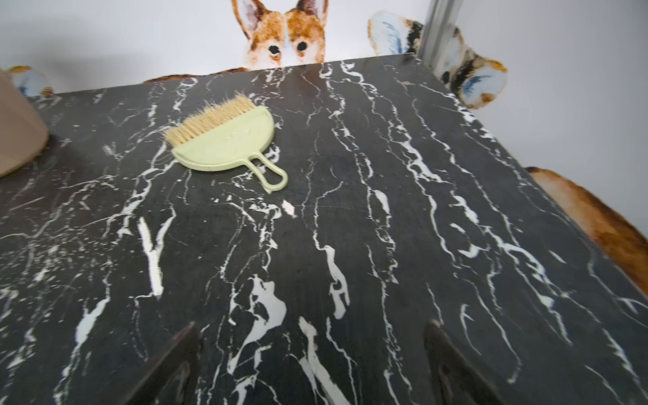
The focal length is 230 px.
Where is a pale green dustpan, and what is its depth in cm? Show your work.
Position in the image: (224, 140)
Edges: (193, 169), (274, 136)
Apparent size = sqrt((274 - 193)**2 + (169 - 136)**2) = 87 px
Actual size ~ 9.1 cm
Distance from the camera = focal length * actual size / apparent size = 230 * 9.1 / 87 = 24.1 cm
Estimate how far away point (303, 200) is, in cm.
21.2
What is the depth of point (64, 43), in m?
0.34
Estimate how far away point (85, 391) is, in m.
0.14
